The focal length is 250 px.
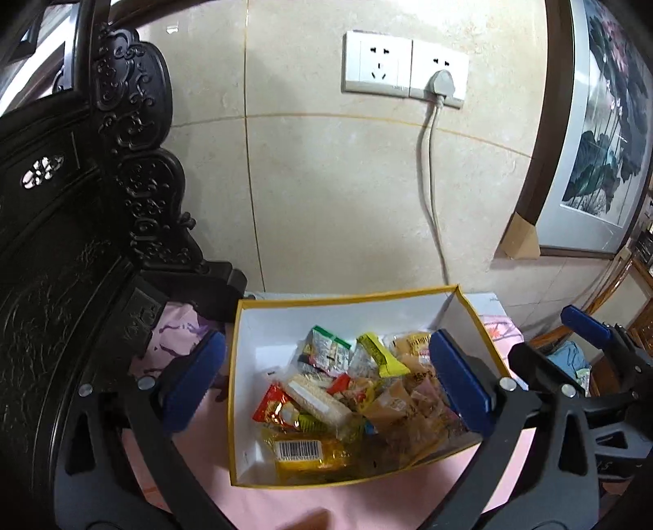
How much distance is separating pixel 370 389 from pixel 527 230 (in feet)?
1.258

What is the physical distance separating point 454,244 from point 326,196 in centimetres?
25.2

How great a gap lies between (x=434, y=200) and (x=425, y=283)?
0.195 meters

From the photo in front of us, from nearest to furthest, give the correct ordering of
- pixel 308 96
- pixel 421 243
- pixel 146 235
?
pixel 308 96 → pixel 146 235 → pixel 421 243

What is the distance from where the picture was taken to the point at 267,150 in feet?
1.046

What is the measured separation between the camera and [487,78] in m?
0.234

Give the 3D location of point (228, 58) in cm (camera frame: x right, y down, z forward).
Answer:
(-12.6, -26.2, 23.0)

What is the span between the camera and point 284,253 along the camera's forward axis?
432 millimetres

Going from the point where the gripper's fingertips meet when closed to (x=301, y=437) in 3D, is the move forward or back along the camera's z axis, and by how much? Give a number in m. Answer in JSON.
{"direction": "forward", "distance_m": 0.091}

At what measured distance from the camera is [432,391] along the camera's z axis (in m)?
0.254

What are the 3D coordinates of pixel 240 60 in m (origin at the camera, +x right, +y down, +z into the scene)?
(-0.110, -0.256, 0.234)

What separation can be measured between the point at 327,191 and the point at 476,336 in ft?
0.995

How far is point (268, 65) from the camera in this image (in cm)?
24.3

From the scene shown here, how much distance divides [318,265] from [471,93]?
1.268ft

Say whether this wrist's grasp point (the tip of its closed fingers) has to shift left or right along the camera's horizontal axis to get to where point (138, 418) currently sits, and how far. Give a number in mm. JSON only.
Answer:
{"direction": "left", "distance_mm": 57}

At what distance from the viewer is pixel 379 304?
0.344 metres

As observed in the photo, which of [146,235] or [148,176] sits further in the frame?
[146,235]

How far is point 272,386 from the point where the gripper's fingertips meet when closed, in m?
0.203

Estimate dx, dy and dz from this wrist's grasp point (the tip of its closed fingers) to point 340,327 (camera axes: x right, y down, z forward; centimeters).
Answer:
(2.2, 6.6, 23.6)

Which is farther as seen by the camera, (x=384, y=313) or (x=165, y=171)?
(x=384, y=313)

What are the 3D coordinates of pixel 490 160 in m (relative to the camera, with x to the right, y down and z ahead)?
(0.266, -0.161, 0.318)

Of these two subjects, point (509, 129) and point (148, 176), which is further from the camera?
point (509, 129)

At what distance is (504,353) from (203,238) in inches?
23.88

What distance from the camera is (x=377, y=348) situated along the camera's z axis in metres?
0.320

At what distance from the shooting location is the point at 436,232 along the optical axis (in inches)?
16.01

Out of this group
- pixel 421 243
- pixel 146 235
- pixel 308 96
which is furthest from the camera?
pixel 421 243

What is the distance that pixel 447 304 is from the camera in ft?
1.209
